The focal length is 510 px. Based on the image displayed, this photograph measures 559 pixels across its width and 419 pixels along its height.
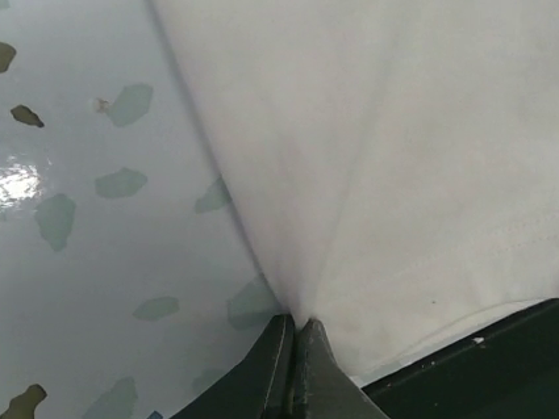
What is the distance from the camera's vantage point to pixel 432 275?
14.8 centimetres

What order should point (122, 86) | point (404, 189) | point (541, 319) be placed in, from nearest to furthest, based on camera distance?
point (122, 86) → point (404, 189) → point (541, 319)

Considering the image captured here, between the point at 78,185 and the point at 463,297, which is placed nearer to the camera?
the point at 78,185

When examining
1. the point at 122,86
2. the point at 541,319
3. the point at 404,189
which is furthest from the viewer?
the point at 541,319

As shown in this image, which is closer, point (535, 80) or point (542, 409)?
point (535, 80)

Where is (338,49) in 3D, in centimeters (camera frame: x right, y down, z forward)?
(1.4, -3.8, 12.3)

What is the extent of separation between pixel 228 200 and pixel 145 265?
0.027 meters

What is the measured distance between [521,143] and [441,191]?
0.026m

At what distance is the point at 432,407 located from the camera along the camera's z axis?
175 mm

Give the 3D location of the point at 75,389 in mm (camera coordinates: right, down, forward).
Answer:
(-56, 50, 142)

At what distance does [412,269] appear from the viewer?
0.147 meters

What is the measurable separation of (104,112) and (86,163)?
1.3 centimetres

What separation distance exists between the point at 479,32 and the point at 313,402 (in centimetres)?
9.9

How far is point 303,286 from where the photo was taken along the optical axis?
143 millimetres

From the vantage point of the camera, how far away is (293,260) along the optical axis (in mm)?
139

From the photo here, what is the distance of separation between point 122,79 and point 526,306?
0.145m

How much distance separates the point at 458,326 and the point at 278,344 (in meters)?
0.072

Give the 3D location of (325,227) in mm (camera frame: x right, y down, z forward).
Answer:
(13, 5, 137)

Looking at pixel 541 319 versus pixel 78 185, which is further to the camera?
pixel 541 319

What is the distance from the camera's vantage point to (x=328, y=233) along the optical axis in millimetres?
138

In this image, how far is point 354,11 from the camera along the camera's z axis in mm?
120

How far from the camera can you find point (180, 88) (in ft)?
0.389

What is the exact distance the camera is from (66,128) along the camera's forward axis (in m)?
0.117
